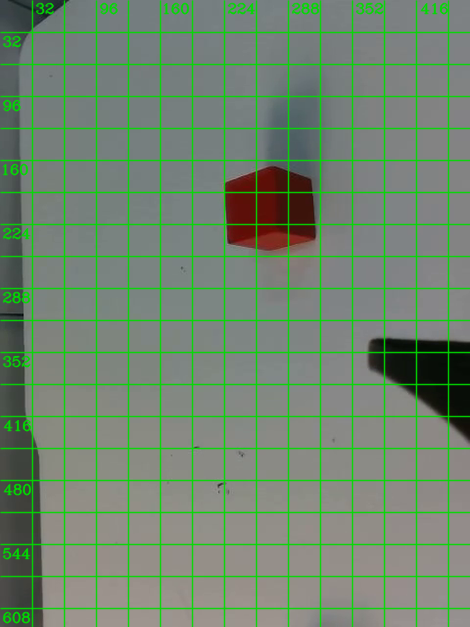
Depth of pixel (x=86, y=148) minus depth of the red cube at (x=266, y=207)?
The depth of pixel (x=86, y=148) minus the depth of the red cube at (x=266, y=207) comes out to 24.6 centimeters.

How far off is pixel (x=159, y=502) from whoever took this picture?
The depth of pixel (x=159, y=502) is 58.2 centimeters.

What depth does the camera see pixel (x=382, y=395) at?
Measured from the camera, pixel (x=382, y=395) is 43.0 centimeters away.

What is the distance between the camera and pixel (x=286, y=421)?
The camera sees pixel (x=286, y=421) at a depth of 48.5 centimeters.

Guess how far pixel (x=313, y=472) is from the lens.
Pixel (x=313, y=472) is at a depth of 46.6 centimeters.

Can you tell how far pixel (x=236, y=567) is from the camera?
Measured from the camera, pixel (x=236, y=567) is 51.5 centimeters away.

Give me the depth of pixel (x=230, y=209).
Pixel (x=230, y=209) appears at a camera distance of 46.3 centimeters.

